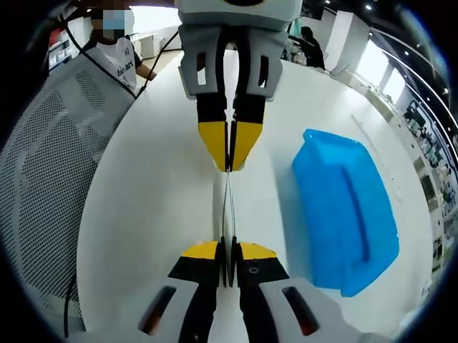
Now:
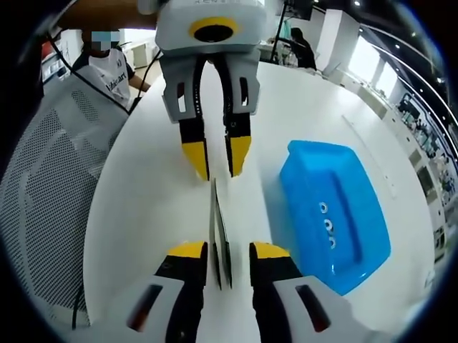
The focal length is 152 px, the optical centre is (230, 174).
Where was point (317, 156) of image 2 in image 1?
[330, 150]
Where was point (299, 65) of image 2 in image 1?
[308, 64]
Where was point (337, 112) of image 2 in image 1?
[346, 111]
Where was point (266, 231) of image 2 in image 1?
[278, 226]
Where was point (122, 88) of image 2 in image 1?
[128, 76]
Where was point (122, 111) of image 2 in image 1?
[129, 95]
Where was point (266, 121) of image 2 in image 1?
[278, 113]
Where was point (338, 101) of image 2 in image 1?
[347, 100]
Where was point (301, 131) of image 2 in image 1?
[312, 125]
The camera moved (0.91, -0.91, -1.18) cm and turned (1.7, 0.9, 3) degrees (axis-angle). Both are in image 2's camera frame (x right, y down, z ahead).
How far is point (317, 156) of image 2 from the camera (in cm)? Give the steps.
Match in image 1: (330, 150)
Lens distortion: too large to triangulate
Estimated depth ≈ 17.6 cm
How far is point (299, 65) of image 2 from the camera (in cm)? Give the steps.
Match in image 1: (308, 64)
Lens distortion: too large to triangulate
Estimated depth ≈ 167.1 cm
